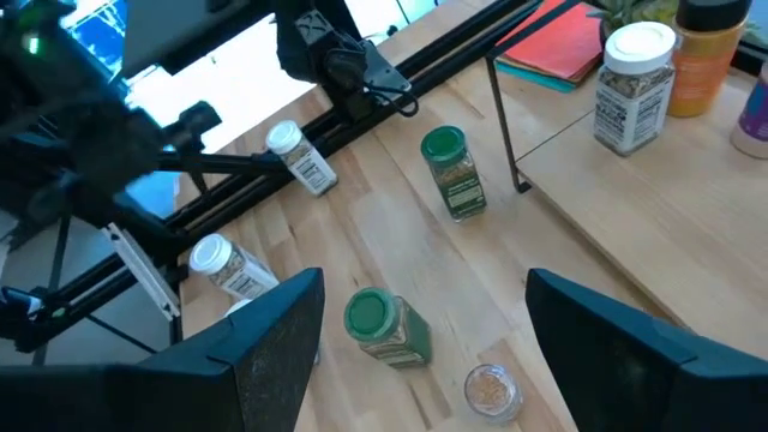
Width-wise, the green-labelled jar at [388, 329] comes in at 0.054 meters.
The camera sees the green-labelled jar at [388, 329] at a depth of 0.296 meters.
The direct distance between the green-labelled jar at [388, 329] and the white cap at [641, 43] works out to 0.287 meters.
